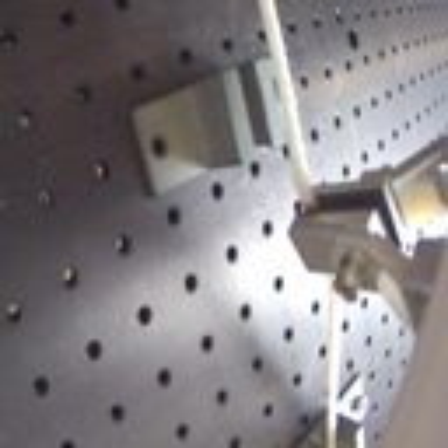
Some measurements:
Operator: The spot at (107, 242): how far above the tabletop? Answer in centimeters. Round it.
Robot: 0 cm
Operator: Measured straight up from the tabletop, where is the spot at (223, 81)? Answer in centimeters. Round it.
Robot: 3 cm
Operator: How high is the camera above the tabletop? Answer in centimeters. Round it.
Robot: 14 cm
